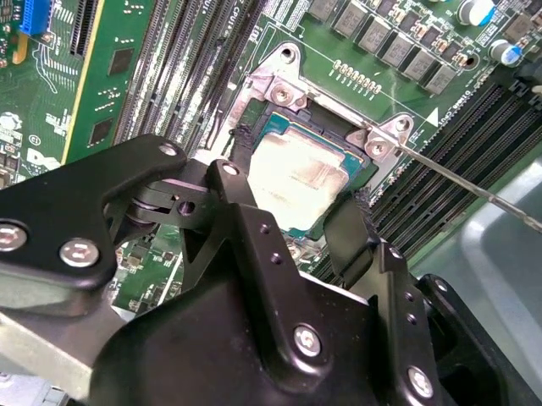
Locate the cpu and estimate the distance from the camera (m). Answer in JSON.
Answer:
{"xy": [309, 181], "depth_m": 0.147}

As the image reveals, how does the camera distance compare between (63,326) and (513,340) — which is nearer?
(63,326)

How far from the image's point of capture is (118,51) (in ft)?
0.36

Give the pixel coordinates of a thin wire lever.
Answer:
[474,189]

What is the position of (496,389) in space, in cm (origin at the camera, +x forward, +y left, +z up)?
(8.0, -5.4, -4.5)

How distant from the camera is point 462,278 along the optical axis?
0.525ft

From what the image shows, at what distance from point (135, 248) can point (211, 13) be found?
12.9cm

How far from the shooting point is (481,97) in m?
0.13

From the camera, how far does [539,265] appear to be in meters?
0.13

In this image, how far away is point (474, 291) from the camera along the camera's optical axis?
0.499 feet

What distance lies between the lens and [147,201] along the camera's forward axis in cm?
9.6

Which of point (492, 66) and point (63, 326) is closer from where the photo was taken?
point (63, 326)

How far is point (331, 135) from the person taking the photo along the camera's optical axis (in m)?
0.14

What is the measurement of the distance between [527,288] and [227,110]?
14.1 cm

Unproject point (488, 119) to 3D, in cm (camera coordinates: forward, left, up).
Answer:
(13.7, -9.0, 3.4)

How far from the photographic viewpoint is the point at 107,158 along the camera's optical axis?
86 millimetres

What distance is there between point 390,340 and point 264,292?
0.03m

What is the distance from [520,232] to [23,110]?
0.734 ft

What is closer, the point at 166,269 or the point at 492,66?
the point at 492,66
